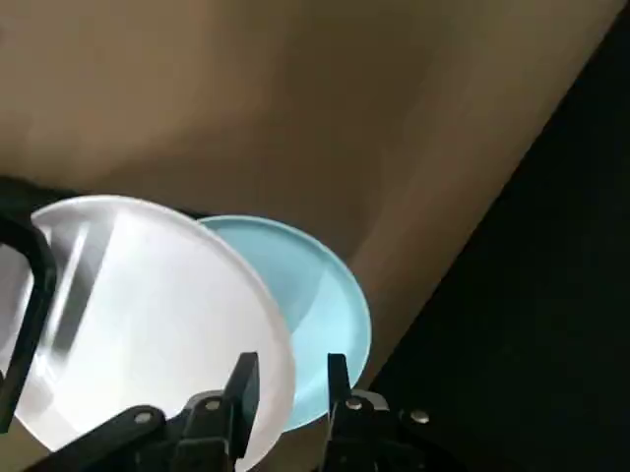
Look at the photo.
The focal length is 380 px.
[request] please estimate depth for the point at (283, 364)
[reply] Approx. 0.188 meters.
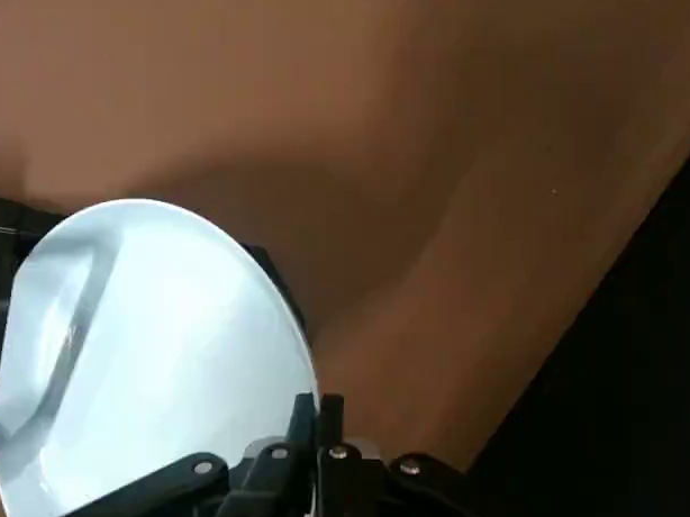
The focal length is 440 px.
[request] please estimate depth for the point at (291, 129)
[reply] Approx. 0.249 meters.
